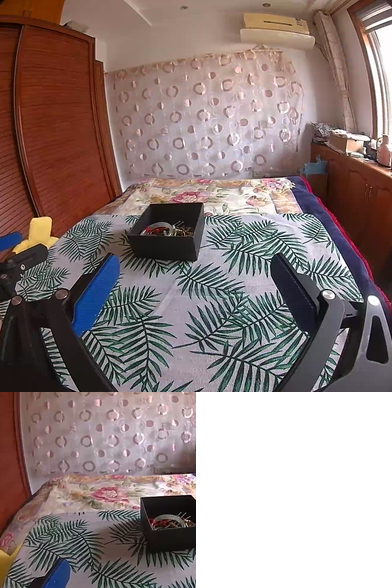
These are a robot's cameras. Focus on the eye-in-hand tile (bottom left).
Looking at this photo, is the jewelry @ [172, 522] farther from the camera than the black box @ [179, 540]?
Yes.
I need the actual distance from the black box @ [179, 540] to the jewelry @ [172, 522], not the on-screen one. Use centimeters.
6 cm.
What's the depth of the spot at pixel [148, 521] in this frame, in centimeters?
30 cm.
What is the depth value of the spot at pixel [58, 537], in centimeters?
37 cm.
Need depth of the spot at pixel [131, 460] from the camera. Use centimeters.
214 cm.
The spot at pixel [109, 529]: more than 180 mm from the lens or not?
Yes.
